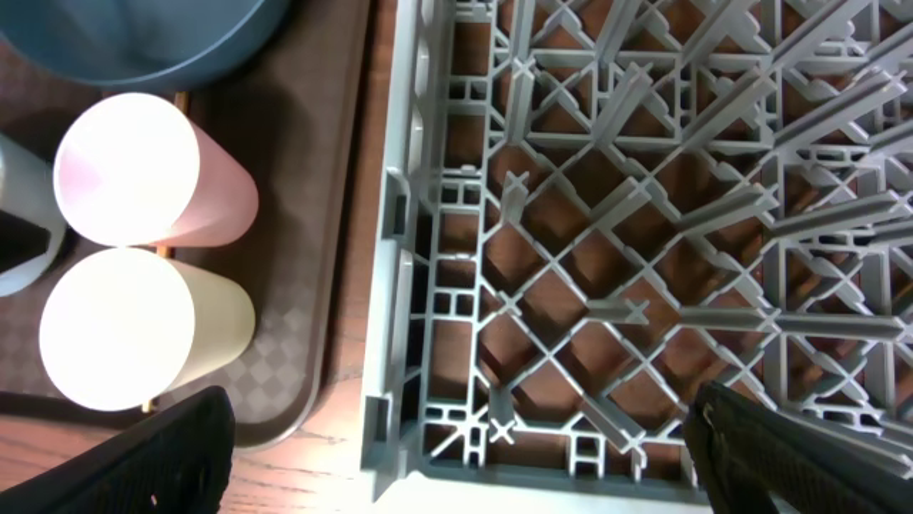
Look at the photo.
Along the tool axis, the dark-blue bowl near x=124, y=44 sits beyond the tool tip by 11.2 in.
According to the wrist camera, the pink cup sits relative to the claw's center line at 0.3 in up.
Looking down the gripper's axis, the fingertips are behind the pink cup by 5.7 in.
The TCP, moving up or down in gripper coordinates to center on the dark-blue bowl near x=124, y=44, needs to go 2.8 in up.
